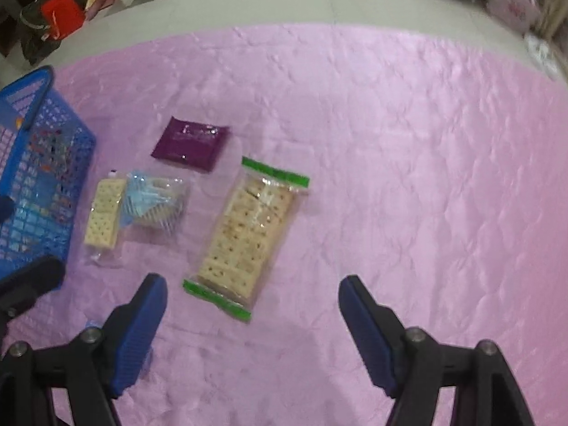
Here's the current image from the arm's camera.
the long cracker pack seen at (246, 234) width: 2.1 inches.
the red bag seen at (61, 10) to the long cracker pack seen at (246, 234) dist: 73.8 inches.
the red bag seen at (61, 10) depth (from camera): 42.7 inches.
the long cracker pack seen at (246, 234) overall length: 4.4 inches.
